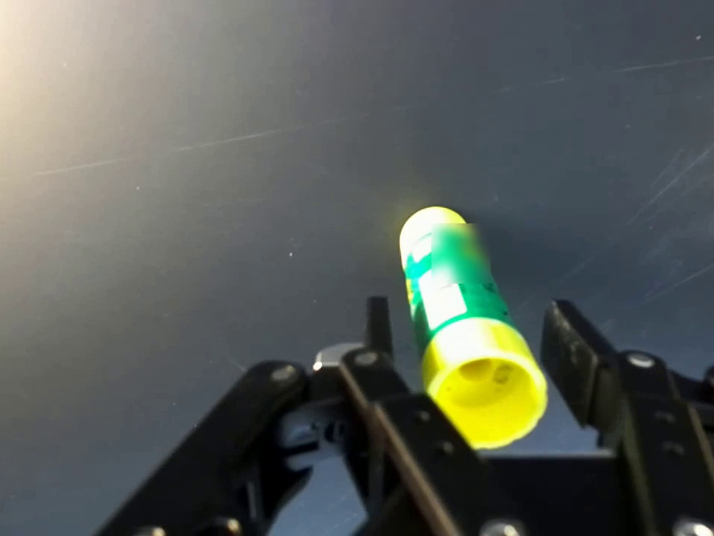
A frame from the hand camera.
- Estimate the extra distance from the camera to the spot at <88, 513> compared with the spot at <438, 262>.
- 134 mm
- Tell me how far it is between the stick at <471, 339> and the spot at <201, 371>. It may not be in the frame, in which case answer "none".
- 174 mm
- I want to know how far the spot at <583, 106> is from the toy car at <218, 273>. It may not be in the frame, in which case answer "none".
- none
